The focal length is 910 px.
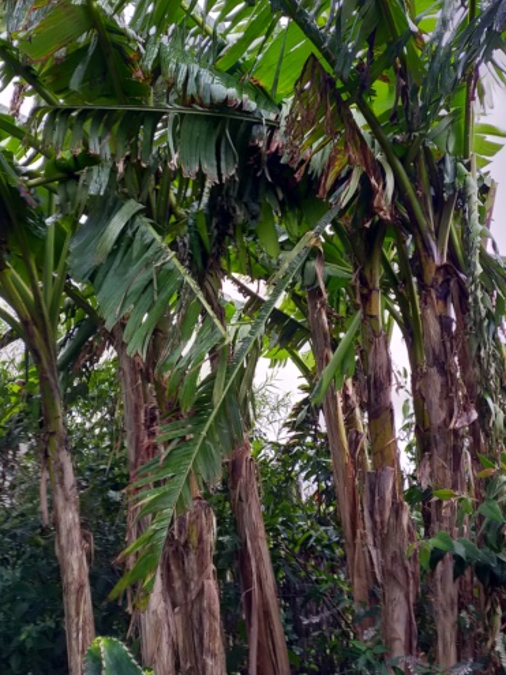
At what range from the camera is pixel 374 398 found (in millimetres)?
4245

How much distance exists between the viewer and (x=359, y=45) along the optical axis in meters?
3.97

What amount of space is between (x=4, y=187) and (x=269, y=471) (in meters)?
2.79

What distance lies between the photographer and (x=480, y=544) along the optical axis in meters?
3.76

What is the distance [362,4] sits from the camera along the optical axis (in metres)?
3.83

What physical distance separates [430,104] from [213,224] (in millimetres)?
1217

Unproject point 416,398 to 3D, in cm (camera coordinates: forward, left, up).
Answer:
(426, -76, -28)

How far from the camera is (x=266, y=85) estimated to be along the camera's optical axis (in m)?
4.85

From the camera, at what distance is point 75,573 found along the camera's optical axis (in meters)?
4.35

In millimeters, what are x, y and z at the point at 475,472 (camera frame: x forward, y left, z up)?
(4070, -981, -595)

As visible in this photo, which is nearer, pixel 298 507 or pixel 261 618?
pixel 261 618

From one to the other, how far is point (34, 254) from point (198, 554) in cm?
174

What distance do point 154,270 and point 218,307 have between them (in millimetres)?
567

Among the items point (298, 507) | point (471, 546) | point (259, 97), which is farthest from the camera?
point (298, 507)

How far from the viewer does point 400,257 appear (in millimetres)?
4365

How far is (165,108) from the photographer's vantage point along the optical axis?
409 cm

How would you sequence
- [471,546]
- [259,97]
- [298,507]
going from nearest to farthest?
[471,546] → [259,97] → [298,507]

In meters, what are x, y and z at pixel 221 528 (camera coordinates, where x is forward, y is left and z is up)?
(5.63, 0.19, -1.17)

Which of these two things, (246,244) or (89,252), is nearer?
(89,252)

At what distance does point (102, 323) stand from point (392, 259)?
5.56 feet

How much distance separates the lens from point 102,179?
4099 millimetres

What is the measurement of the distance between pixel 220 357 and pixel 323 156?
1.15 metres
